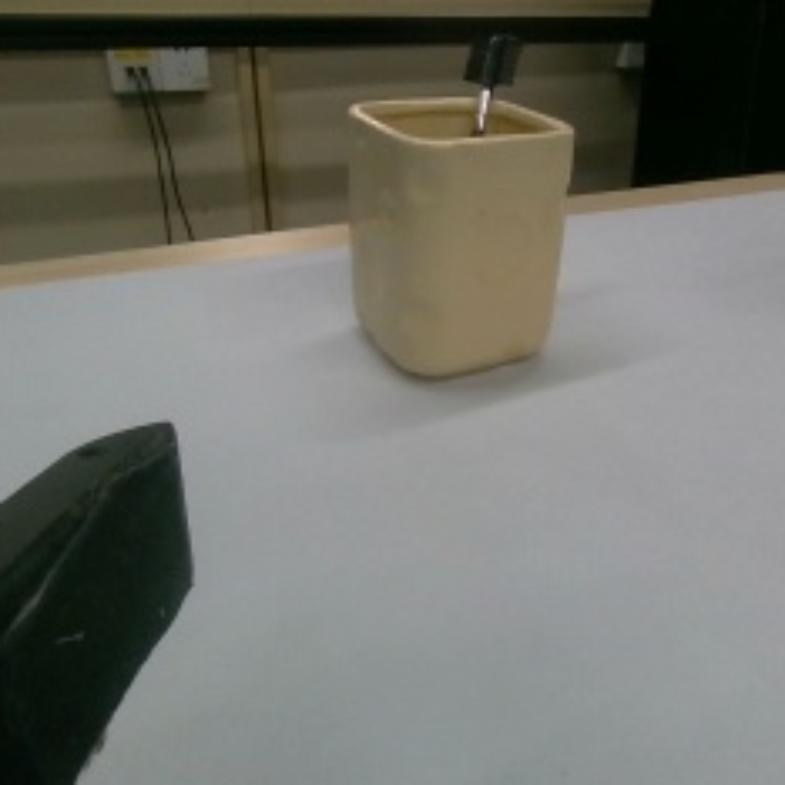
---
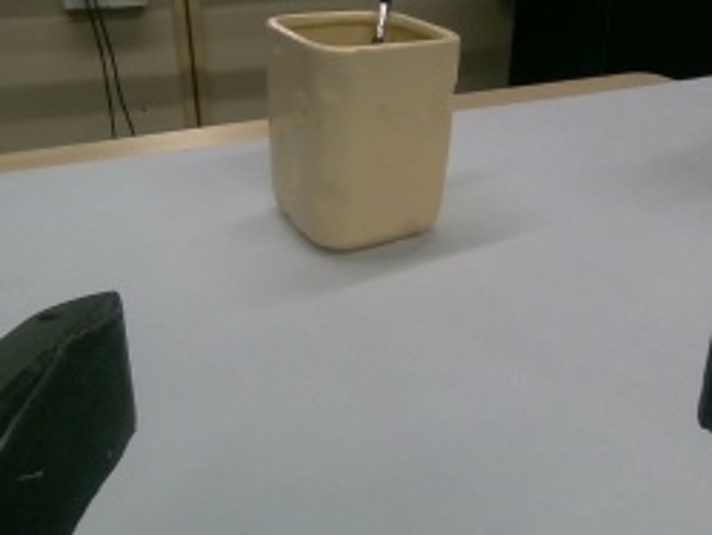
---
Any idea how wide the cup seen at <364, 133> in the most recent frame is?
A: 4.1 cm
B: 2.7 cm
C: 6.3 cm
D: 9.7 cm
D: 9.7 cm
